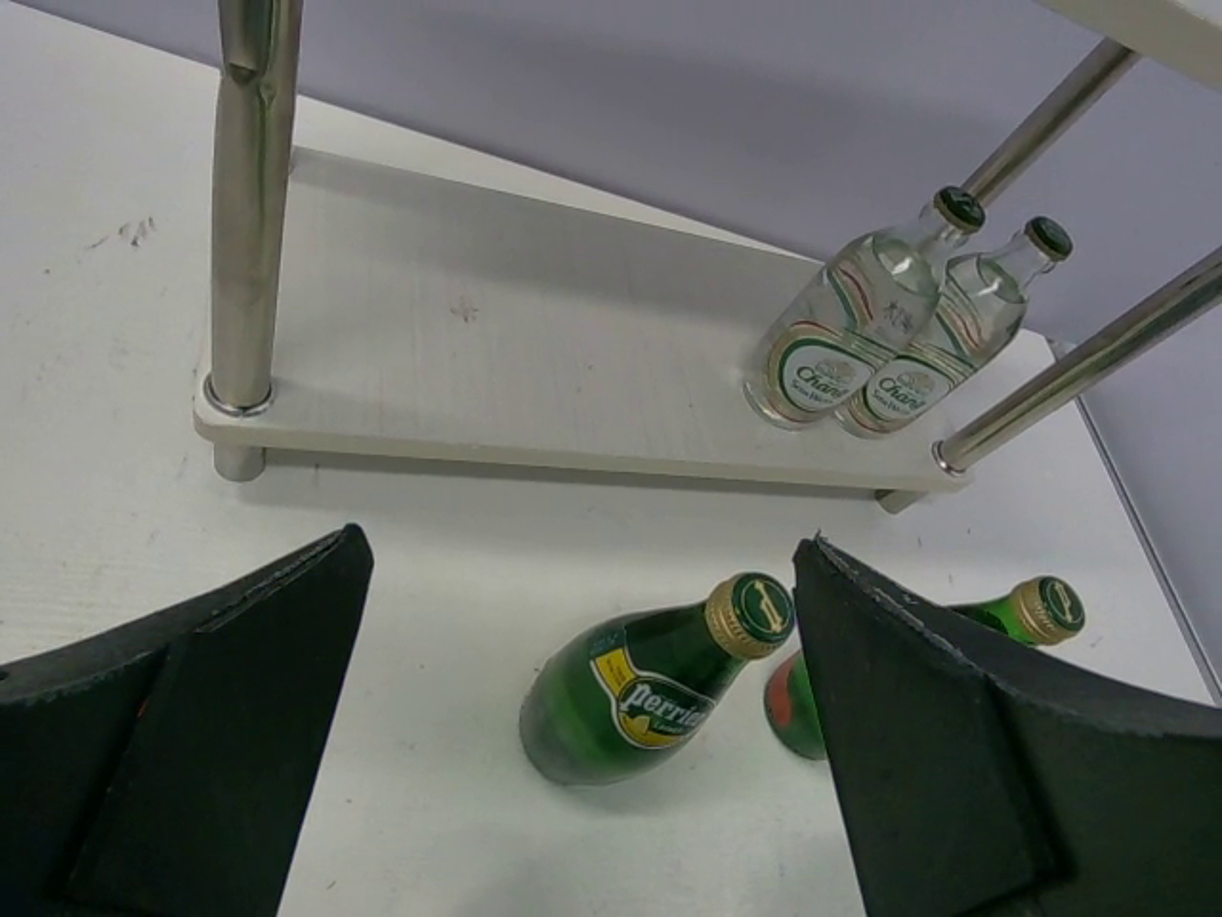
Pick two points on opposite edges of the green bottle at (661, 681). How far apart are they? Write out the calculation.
True size ≈ 5.2 cm
Endpoints: (629, 616), (688, 736)
Apparent size = √((688 − 629)² + (736 − 616)²) = 134 px
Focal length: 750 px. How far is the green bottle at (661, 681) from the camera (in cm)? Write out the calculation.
Depth = focal length × true size / apparent size = 750 × 5.2 / 134 = 29.1 cm
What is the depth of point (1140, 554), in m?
0.694
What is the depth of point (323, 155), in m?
0.444
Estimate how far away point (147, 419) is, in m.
0.388
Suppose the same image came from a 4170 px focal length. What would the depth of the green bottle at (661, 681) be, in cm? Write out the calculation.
Depth = focal length × true size / apparent size = 4170 × 5.2 / 134 = 161.8 cm
